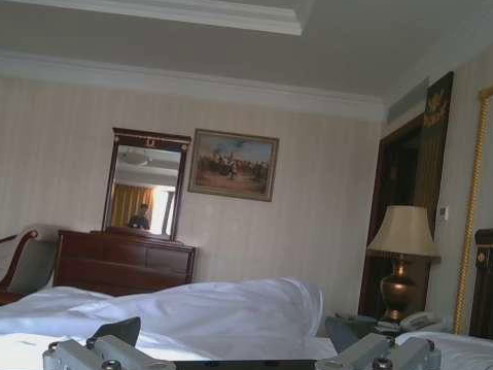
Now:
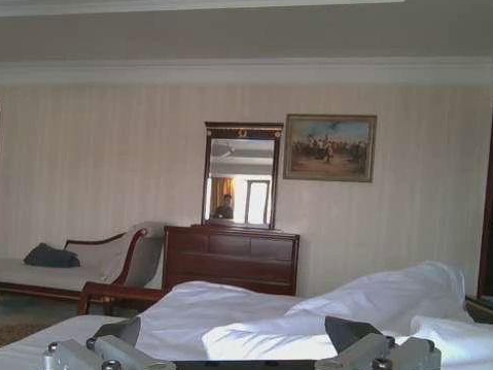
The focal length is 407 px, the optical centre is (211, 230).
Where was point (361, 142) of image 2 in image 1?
[263, 163]
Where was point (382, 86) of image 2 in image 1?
[285, 111]
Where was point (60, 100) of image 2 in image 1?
out of view
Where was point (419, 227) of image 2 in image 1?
[311, 247]
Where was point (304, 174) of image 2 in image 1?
[207, 189]
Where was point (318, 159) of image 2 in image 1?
[222, 175]
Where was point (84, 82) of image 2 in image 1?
out of view
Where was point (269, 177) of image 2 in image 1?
[173, 189]
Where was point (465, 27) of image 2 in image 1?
[356, 67]
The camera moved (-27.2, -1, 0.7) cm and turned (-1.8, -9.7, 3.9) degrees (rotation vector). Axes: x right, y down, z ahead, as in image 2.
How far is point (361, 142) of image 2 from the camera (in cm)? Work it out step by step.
Match in image 1: (263, 163)
Lens distortion: small
Without the rotation = (263, 163) rotated by (1.8, 9.7, -3.9) degrees = (330, 141)
Disparity in x = 330 - 361 = -31 px
Pixels from centre = 330 - 211 = 119 px
Depth = (focal length * move right - pixels from centre * move ahead) / disparity = (407 * (-27.2) - 119 * 0.7) / (-31) = (-11070.4 - 83.3) / (-31) = -11153.7 / (-31) = 359.8 cm
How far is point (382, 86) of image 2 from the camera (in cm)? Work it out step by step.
Match in image 1: (285, 111)
Lens distortion: small
Without the rotation = (285, 111) rotated by (1.8, 9.7, -3.9) degrees = (351, 84)
Disparity in x = 351 - 382 = -31 px
Pixels from centre = 351 - 211 = 140 px
Depth = (focal length * move right - pixels from centre * move ahead) / disparity = (407 * (-27.2) - 140 * 0.7) / (-31) = (-11070.4 - 98) / (-31) = -11168.4 / (-31) = 360.3 cm
